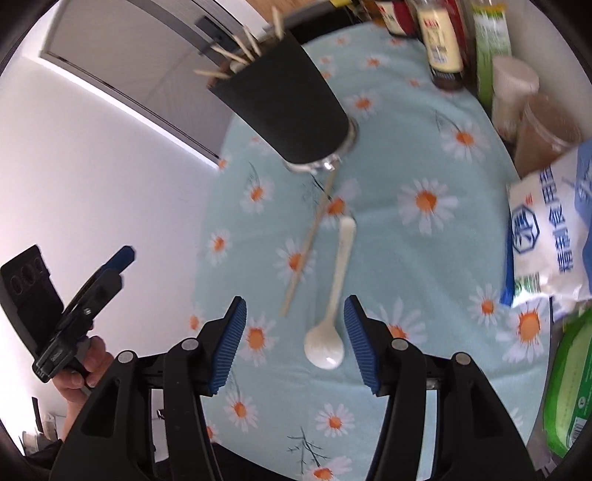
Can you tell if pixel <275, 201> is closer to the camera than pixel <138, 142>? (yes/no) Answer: Yes
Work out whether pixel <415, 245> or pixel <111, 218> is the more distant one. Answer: pixel <111, 218>
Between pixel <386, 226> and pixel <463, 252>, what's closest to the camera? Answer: pixel <463, 252>
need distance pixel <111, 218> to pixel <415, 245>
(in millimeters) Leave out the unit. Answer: 1460
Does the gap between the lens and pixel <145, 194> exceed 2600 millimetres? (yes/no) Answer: No
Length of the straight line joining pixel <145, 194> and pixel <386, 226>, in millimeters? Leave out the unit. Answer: 1509
